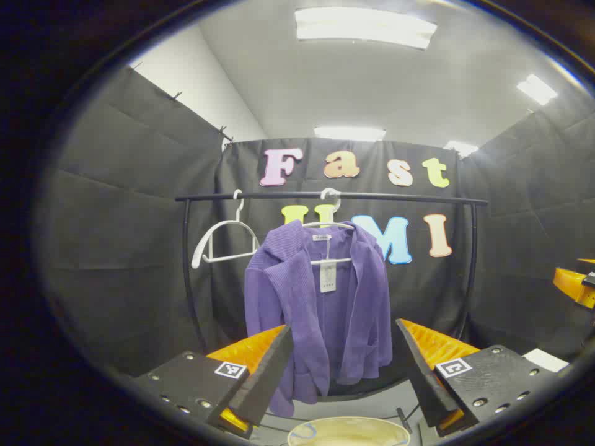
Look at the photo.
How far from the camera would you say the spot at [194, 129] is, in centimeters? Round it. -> 113 cm.
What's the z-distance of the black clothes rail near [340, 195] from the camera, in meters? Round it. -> 0.50 m.
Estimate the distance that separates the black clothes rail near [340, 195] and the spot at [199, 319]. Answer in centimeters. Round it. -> 120 cm.
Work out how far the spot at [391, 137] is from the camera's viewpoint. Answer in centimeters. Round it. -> 269 cm.
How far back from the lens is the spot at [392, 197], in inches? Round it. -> 19 in.
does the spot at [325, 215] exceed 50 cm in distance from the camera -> Yes.
